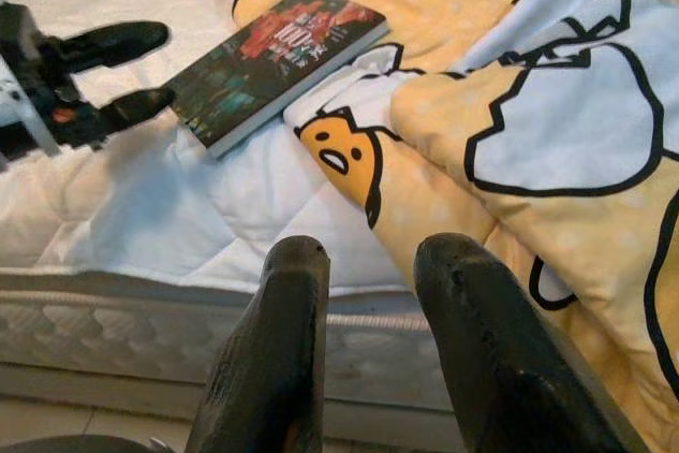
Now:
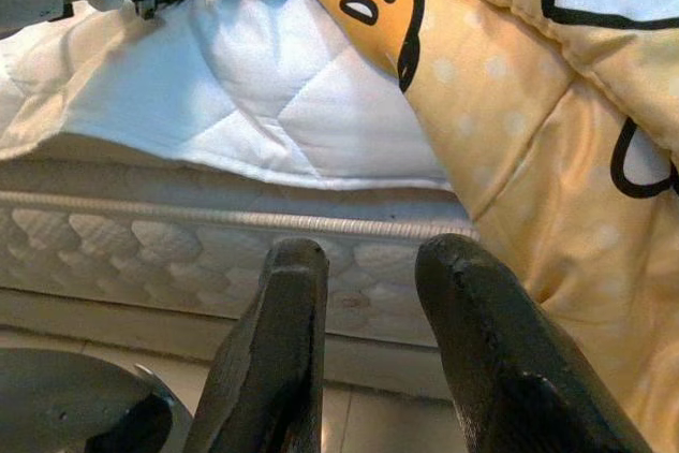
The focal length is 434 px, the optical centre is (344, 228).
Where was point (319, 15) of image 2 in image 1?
[304, 157]
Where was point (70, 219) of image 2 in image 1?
[94, 313]
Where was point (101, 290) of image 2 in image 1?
[117, 367]
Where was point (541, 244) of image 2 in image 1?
hidden
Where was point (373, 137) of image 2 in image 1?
[351, 255]
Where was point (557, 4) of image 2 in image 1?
[475, 176]
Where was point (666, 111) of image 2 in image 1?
[557, 256]
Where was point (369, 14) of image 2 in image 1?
[342, 166]
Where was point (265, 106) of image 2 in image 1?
[262, 233]
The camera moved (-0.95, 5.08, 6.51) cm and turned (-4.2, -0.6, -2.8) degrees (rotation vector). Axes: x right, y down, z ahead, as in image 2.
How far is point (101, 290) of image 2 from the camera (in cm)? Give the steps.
Same point in image 1: (117, 367)
Lens distortion: small
With the camera's turn undone = (117, 367) rotated by (4.2, 0.6, 2.8) degrees = (122, 321)
Disparity in y = 321 − 290 = 31 px
Pixels from centre = 321 − 228 = 93 px
Depth = (focal length × move down − pixels from centre × move ahead) / disparity = (434 × 5.08 − 93 × 6.51) / 31 = (2204.72 − 605.43) / 31 = 1599.29 / 31 = 51.6 cm
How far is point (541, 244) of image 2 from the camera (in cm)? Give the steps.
Same point in image 1: hidden, so can't triangulate
Depth by eye ≈ 23.1 cm
